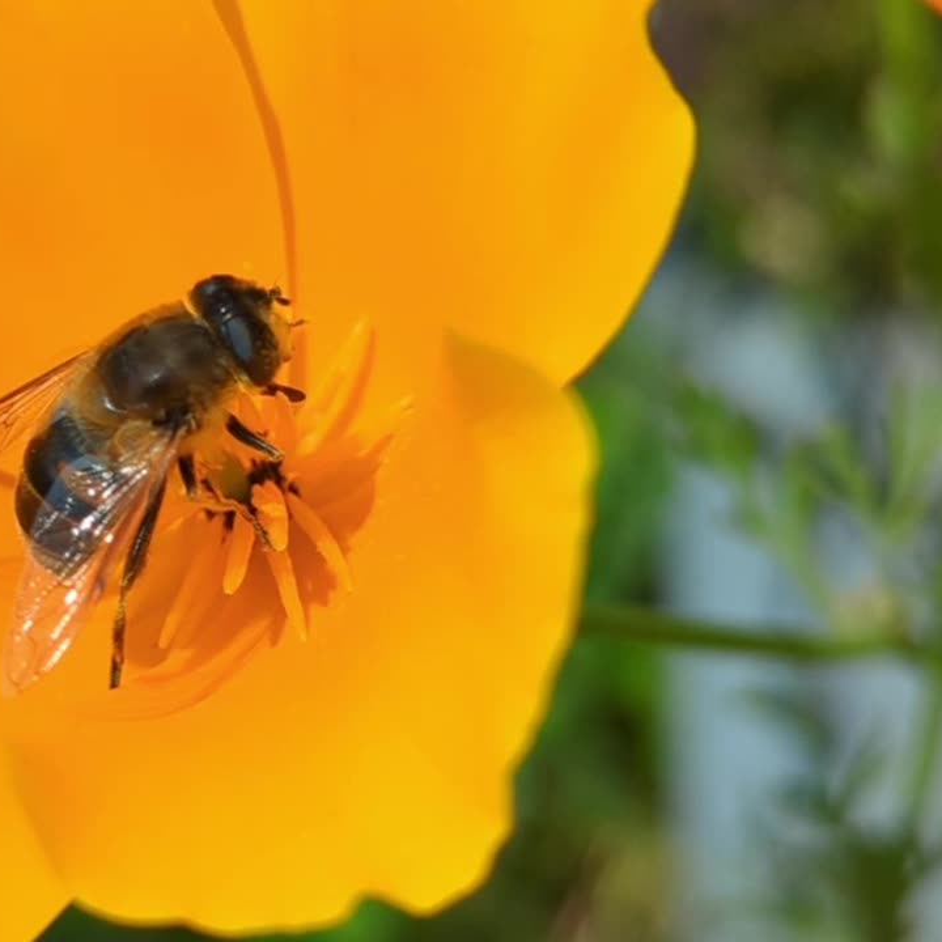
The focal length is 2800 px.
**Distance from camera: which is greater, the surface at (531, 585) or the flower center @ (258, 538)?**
the flower center @ (258, 538)

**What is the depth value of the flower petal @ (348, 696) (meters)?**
about 0.082 meters

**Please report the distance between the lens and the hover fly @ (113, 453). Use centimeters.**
about 9.2 centimeters

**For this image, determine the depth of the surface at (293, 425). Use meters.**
about 0.097 meters

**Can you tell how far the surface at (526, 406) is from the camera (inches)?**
about 2.9 inches

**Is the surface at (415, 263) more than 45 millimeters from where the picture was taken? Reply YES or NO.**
YES

